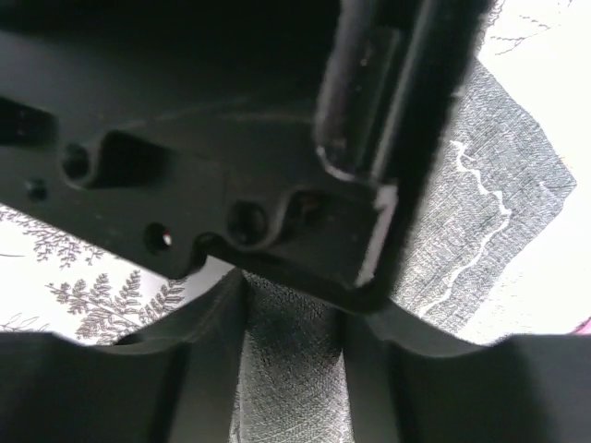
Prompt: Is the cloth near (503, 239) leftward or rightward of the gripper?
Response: right

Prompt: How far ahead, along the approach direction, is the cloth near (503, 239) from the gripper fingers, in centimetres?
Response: 3.1

